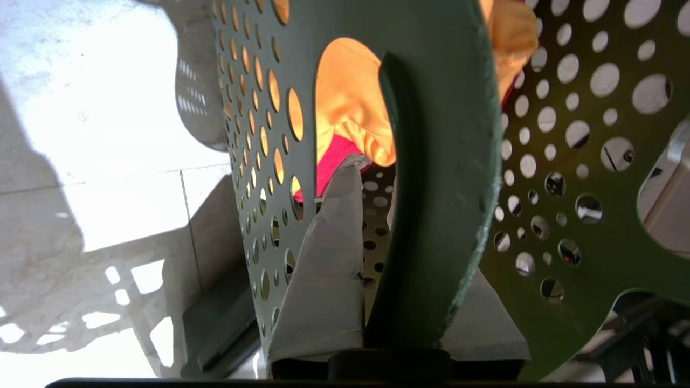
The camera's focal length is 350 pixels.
The point at (95, 249) lies at roughly 495 mm from the camera.
Seen from the camera, of the point at (168, 212) and the point at (540, 179) the further one is the point at (168, 212).
Comparing how far the point at (585, 239) and the point at (32, 340) are from the camera, the nearer is the point at (585, 239).
The distance of the point at (32, 340) from the point at (540, 179) is about 680 mm.
The distance between the camera and the point at (627, 331) comes out to 498 mm.
